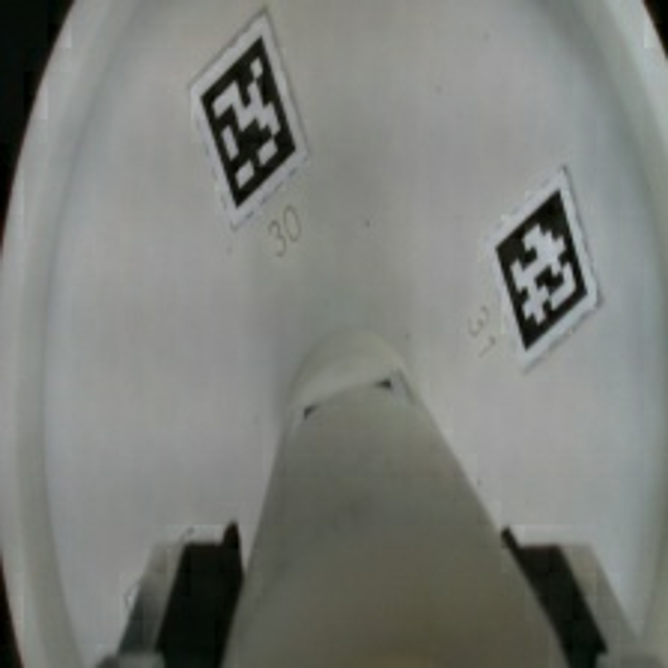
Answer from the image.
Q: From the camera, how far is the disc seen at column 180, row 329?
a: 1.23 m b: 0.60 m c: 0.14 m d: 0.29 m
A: c
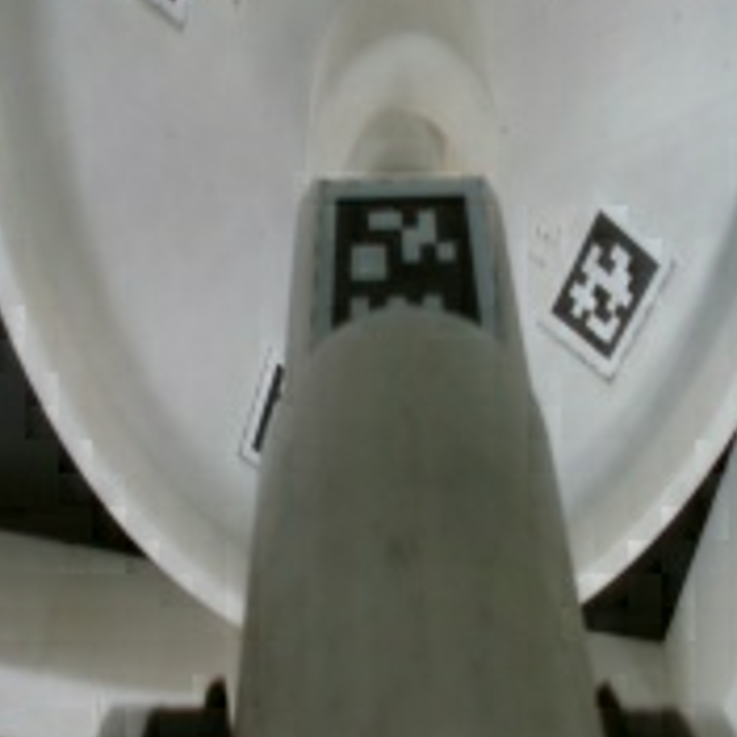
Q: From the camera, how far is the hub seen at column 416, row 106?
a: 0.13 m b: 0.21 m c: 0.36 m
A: a
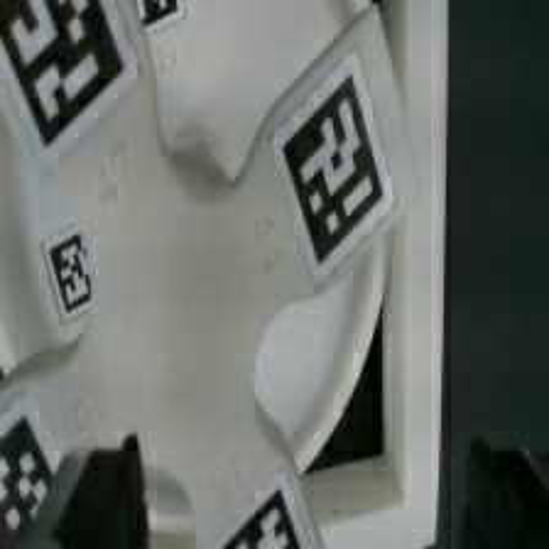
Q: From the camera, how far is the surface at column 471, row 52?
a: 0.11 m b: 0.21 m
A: b
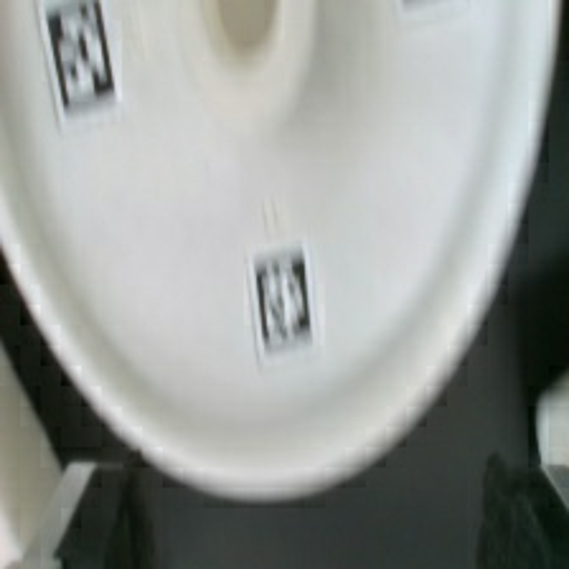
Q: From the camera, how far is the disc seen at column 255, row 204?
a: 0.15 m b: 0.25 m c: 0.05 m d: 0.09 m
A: a
